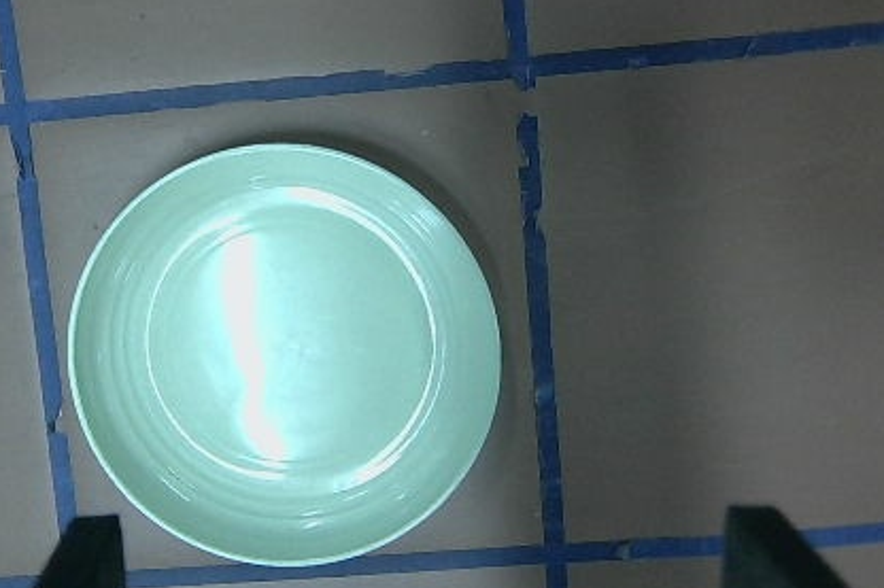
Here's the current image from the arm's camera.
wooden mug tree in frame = NO.
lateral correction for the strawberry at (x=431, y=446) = No strawberry in this image.
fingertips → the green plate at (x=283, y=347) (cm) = 32.4
